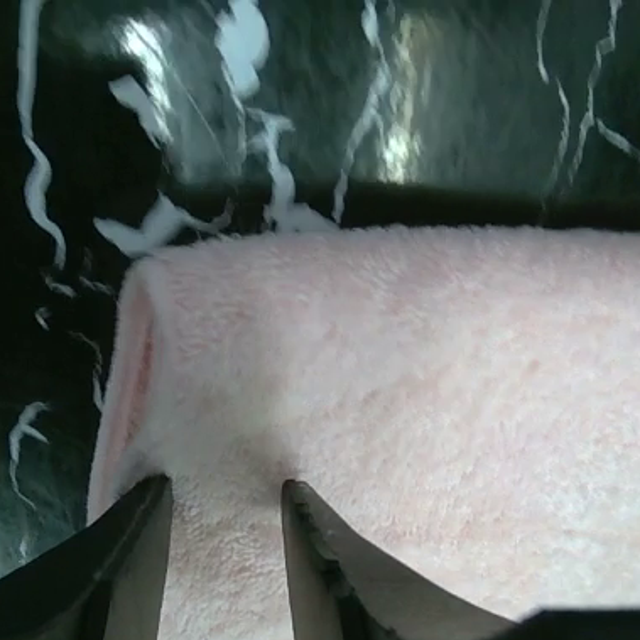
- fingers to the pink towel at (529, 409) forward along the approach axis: 2.9 cm
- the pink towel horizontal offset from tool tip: 7.9 cm to the right
